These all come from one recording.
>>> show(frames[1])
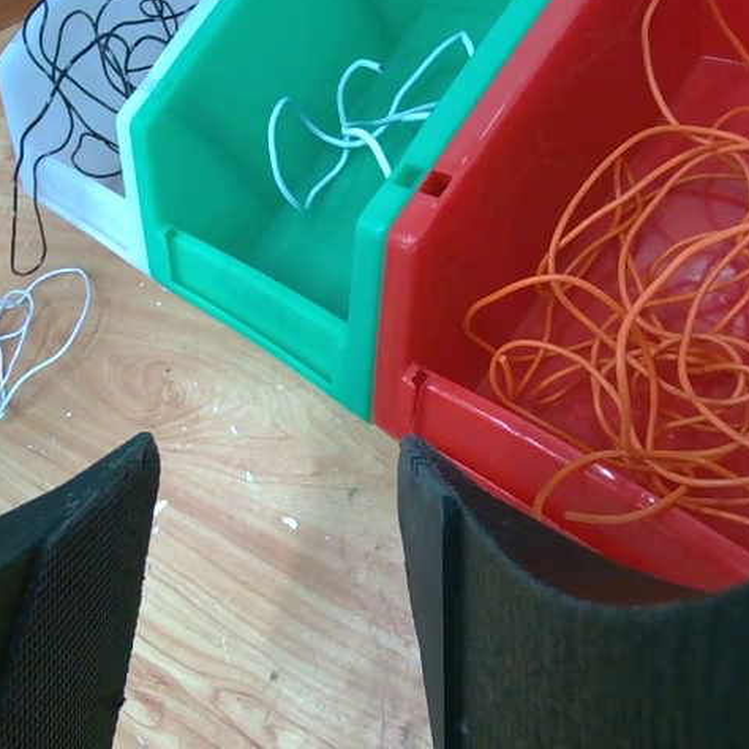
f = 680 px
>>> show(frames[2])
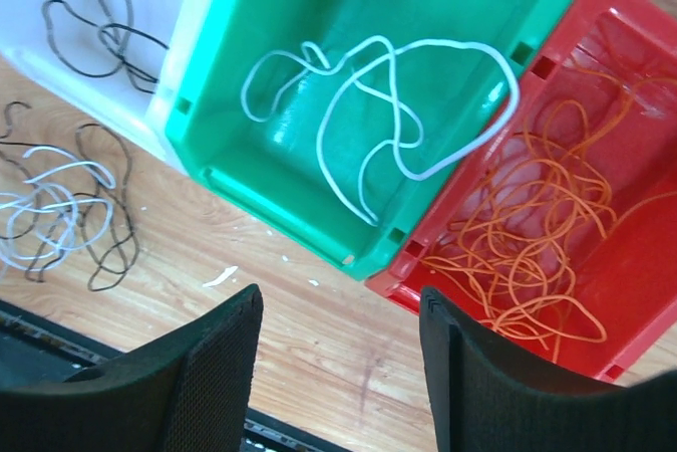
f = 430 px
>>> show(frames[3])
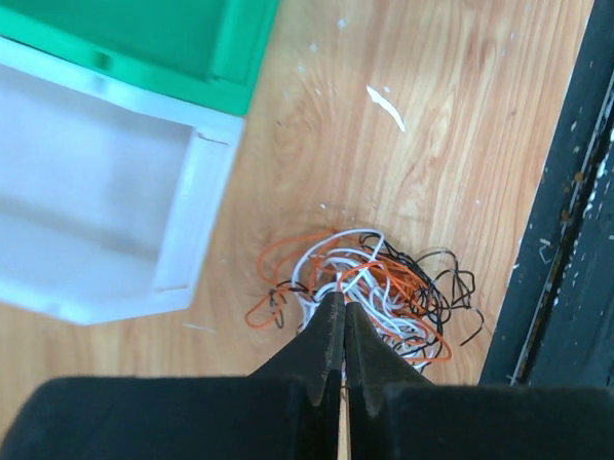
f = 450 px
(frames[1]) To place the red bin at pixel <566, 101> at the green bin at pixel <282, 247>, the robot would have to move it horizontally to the left in the image.
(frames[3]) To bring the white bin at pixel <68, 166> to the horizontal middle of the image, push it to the right.
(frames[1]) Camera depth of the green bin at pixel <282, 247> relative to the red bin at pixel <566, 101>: farther.
